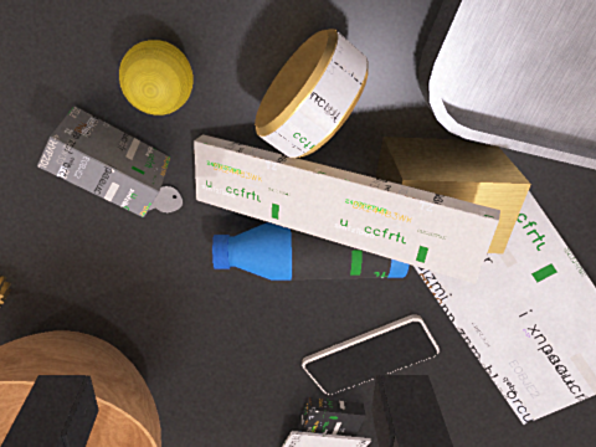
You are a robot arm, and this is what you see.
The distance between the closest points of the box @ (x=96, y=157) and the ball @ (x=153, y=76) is 39 mm.
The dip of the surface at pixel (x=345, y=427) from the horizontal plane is 0 degrees.
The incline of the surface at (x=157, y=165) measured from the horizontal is 90 degrees.
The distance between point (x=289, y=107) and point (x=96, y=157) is 147 mm.
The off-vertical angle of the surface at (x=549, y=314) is 62 degrees.
